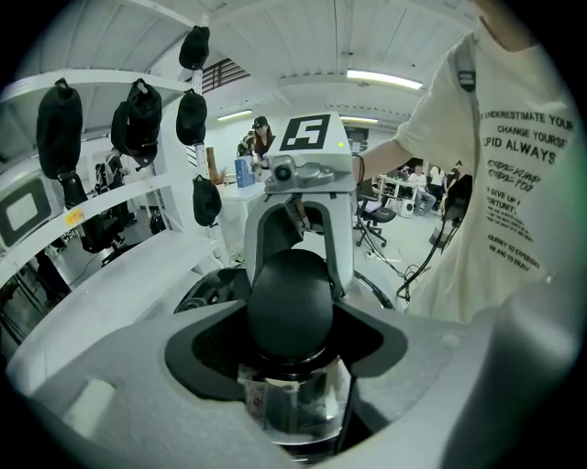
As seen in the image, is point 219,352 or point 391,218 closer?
point 219,352

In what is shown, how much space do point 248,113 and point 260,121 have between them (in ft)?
9.33

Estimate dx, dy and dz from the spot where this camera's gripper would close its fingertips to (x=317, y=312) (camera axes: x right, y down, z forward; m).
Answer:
(0.011, 0.001, -0.025)

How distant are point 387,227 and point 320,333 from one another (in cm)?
280.4

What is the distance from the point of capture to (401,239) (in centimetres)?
189.2

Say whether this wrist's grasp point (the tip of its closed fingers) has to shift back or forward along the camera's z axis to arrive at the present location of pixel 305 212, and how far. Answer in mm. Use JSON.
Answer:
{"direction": "forward", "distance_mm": 40}

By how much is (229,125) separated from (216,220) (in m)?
4.64

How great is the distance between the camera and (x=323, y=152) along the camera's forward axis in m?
0.12

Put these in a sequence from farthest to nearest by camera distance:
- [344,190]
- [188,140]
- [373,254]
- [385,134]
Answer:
[385,134]
[373,254]
[188,140]
[344,190]

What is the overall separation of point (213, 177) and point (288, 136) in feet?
4.52

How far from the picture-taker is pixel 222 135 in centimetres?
371.6

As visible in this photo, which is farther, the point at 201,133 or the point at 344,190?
the point at 201,133

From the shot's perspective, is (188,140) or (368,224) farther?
(368,224)

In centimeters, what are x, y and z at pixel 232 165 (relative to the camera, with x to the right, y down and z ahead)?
(-185.4, -219.7, 408.4)

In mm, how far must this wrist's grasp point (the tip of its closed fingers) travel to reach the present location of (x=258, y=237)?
64

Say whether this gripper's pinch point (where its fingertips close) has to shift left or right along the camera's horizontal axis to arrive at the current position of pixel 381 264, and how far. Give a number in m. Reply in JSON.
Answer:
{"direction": "right", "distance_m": 1.082}

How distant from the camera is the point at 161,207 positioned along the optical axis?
862 mm

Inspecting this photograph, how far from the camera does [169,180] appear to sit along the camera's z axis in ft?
1.46

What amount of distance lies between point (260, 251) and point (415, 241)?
2.74 meters

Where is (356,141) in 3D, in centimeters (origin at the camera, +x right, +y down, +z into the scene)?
(232.9, -317.5, 404.1)

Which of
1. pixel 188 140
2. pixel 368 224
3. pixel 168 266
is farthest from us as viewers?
pixel 368 224

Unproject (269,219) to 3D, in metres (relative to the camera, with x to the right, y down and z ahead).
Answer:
(-0.021, -0.014, 0.142)

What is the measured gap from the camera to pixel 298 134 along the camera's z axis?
12.9 centimetres

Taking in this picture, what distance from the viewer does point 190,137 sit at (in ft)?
1.55

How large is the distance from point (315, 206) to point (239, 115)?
16.804ft

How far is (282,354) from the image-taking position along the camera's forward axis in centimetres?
6.8

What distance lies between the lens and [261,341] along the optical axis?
7.4cm
